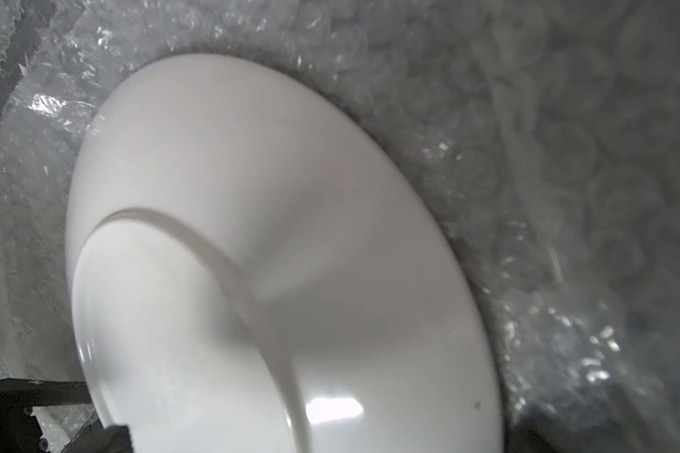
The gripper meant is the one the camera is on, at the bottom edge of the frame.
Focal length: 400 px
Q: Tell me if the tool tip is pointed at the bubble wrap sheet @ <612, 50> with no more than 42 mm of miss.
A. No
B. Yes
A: A
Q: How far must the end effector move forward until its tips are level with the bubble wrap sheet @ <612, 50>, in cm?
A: 1.2 cm
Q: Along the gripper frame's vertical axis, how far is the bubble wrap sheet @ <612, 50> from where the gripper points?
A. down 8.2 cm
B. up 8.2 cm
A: B
